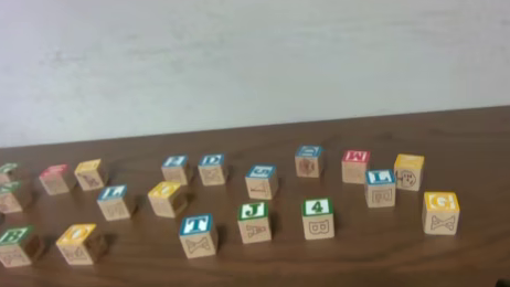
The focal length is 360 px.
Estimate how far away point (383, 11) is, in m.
0.520
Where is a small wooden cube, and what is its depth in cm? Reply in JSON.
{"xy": [442, 208], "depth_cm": 33.9}
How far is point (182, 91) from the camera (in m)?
0.596
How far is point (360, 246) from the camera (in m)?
0.350
